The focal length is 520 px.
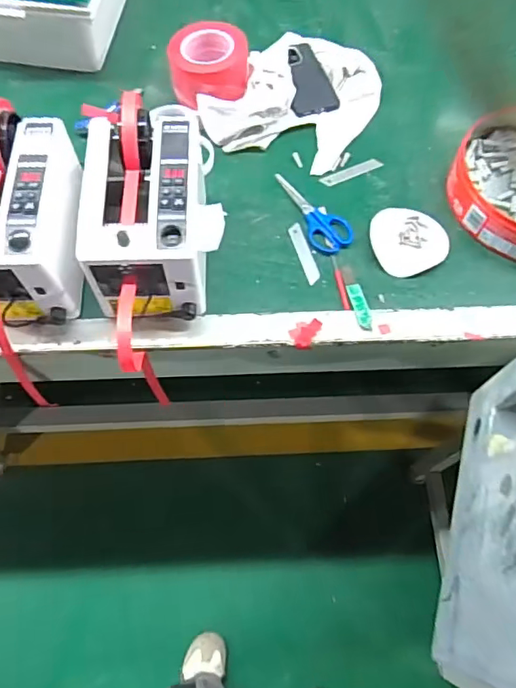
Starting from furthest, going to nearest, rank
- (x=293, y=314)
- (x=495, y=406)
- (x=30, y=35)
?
(x=30, y=35), (x=293, y=314), (x=495, y=406)

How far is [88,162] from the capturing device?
61.8 centimetres

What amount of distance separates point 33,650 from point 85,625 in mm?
110

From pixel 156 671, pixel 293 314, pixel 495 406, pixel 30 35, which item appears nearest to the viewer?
pixel 495 406

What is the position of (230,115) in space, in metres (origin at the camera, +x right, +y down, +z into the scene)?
(-0.043, -0.355, 0.804)

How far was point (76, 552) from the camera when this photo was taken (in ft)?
3.72

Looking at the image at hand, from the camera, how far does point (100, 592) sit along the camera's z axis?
1.13 meters

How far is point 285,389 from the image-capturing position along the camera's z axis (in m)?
1.17

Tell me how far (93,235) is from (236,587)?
3.008 ft

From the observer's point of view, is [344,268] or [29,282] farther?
[344,268]

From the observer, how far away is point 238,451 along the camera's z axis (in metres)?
1.25

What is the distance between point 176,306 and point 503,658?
0.48 meters

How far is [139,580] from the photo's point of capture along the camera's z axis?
1152 millimetres

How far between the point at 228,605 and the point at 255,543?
0.471ft

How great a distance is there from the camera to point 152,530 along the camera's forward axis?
116.9 centimetres

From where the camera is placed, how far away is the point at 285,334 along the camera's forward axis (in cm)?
67.1

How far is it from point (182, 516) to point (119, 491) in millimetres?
154

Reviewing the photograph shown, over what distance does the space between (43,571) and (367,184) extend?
1024 millimetres

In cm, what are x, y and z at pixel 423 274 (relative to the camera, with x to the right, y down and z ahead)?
(22.8, -9.6, 71.2)

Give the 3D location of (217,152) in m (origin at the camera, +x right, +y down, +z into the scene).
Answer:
(-0.062, -0.295, 0.795)

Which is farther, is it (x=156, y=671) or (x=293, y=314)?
(x=156, y=671)

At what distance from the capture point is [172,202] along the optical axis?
23.26 inches
